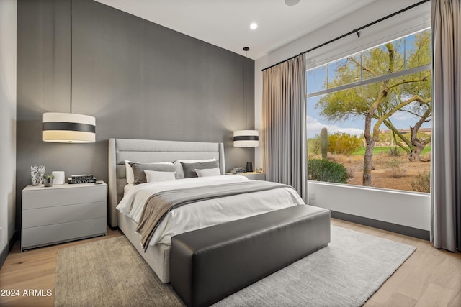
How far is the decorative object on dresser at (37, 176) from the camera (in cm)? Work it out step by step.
Edge pixels: (37, 165), (37, 185)
Real size ≈ 23.4 cm
Apparent size = 185 - 165 = 20 px
Focal length ≈ 230 px
Distance from the camera = focal length * real size / apparent size = 230 * 23.4 / 20 = 269.1 cm
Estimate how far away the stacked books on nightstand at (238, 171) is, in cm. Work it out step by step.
Edge pixels: (230, 171), (246, 169)
Real size ≈ 30.4 cm
Apparent size = sqrt((246 - 230)^2 + (171 - 169)^2) = 16 px
Distance from the camera = focal length * real size / apparent size = 230 * 30.4 / 16 = 437.0 cm
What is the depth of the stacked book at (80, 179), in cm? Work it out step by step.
Edge pixels: (68, 180), (96, 178)
Real size ≈ 35.3 cm
Apparent size = sqrt((96 - 68)^2 + (180 - 178)^2) = 28 px
Distance from the camera = focal length * real size / apparent size = 230 * 35.3 / 28 = 290.0 cm
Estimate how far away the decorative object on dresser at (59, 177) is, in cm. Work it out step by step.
Edge pixels: (58, 170), (58, 185)
Real size ≈ 17.2 cm
Apparent size = 185 - 170 = 15 px
Distance from the camera = focal length * real size / apparent size = 230 * 17.2 / 15 = 263.7 cm
